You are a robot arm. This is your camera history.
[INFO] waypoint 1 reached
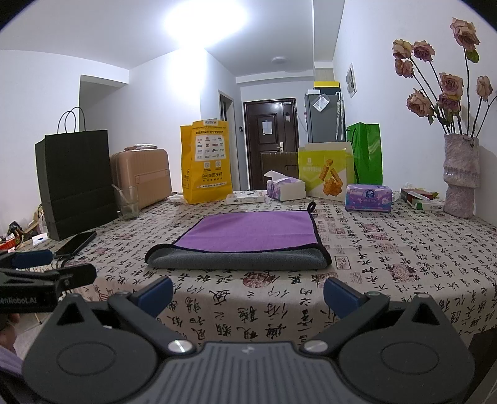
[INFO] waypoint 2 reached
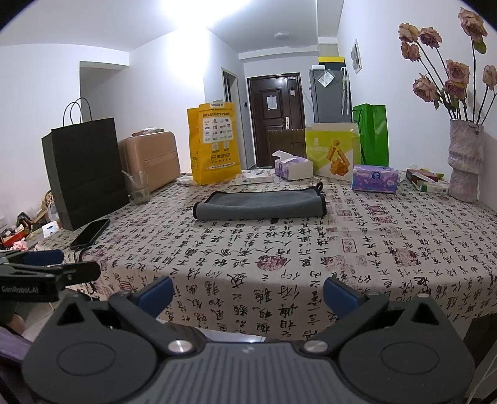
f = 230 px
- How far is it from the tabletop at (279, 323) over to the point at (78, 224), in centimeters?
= 64.5
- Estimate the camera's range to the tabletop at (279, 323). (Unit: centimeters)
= 30.2
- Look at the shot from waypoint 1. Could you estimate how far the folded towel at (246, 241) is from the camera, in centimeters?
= 43.8
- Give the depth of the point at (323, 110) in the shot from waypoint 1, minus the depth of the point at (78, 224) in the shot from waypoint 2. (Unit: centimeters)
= 236.9
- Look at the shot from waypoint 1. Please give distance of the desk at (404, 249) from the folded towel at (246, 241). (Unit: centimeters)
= 29.7
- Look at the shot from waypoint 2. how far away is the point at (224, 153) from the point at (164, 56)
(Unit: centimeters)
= 310.0
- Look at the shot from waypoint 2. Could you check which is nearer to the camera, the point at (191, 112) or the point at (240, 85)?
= point at (191, 112)
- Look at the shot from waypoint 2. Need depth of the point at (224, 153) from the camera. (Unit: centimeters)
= 83.6
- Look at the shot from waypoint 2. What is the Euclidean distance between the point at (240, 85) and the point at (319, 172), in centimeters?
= 432.2
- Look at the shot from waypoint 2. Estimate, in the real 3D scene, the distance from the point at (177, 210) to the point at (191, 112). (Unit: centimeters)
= 42.5
